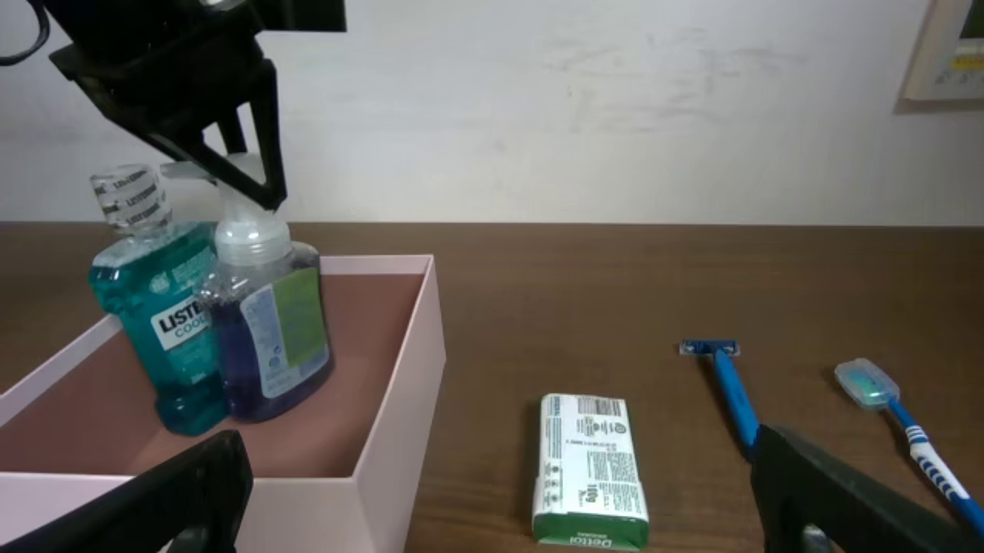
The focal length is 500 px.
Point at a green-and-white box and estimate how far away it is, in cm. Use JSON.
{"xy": [589, 500], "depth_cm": 24.8}
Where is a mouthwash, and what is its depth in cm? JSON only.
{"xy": [148, 274], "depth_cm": 28.1}
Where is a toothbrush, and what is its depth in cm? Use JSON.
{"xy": [869, 386], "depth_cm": 32.6}
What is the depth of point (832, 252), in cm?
52.6
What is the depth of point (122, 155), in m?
0.659
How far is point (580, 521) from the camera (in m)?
0.244
